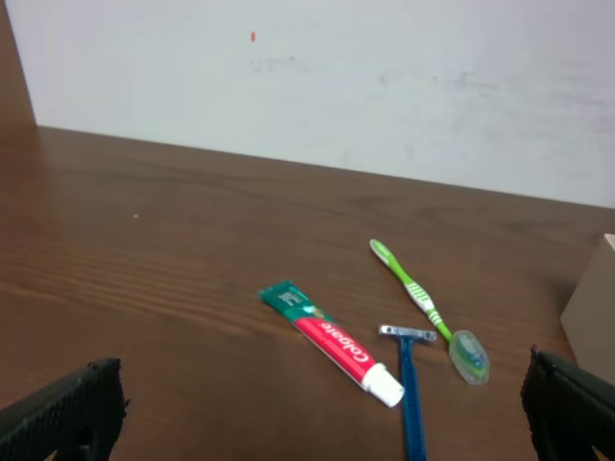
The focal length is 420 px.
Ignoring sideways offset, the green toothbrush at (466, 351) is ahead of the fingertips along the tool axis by 0.171 m.
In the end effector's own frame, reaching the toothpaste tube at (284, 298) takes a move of 0.026 m to the left, 0.134 m down and 0.219 m forward.
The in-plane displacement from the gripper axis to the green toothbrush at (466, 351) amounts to 0.112 m to the right and 0.148 m down.
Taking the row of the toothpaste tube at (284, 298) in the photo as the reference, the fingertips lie below it.
